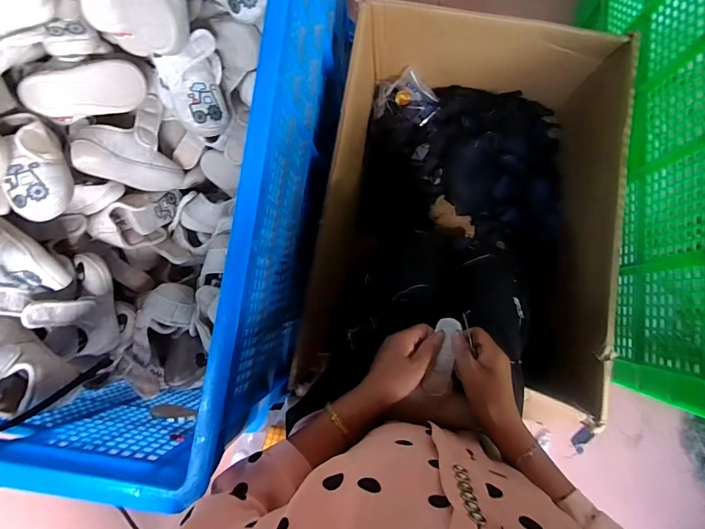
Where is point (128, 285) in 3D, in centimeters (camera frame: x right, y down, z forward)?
(-37.8, 3.6, 69.6)

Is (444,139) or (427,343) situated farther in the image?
(444,139)

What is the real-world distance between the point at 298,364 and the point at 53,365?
31.8cm

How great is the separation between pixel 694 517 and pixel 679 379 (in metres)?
0.61

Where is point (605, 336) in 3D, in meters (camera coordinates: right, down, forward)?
(0.409, 0.115, 0.620)

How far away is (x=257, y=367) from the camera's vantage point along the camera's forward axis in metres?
0.54

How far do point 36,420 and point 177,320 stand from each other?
19.8 cm

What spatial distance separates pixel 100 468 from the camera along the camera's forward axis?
16.96 inches

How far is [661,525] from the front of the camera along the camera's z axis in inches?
33.36

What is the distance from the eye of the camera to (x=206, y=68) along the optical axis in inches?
22.72

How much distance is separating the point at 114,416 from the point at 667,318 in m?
0.80

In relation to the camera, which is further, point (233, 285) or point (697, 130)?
point (697, 130)

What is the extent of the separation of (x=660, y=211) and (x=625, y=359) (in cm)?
24.0

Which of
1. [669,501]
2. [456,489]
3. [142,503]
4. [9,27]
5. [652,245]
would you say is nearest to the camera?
[456,489]

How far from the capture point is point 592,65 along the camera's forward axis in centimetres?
75.7

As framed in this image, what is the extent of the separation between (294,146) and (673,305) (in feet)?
1.94

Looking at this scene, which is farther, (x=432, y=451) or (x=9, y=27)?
(x=9, y=27)

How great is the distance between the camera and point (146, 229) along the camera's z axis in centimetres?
67.3

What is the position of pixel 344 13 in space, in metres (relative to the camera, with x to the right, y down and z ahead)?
(-0.015, -0.522, 0.827)

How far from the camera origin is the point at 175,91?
57.0 cm

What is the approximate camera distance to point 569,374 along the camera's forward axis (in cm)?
77.6

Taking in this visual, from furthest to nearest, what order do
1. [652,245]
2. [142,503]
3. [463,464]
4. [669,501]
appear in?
[669,501], [652,245], [142,503], [463,464]

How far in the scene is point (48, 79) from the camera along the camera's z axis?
541 millimetres
